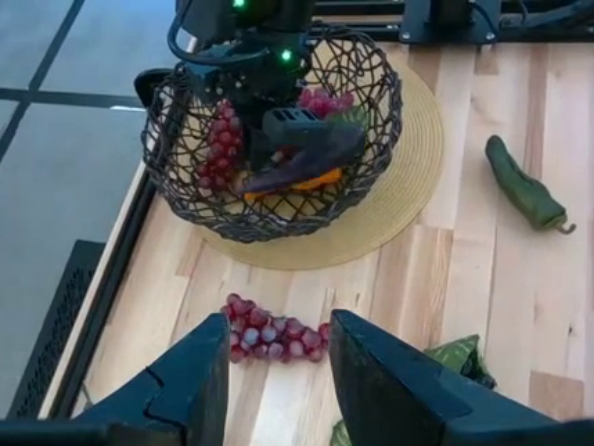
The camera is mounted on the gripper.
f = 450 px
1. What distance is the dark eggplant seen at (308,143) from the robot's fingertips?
Approx. 34.1 centimeters
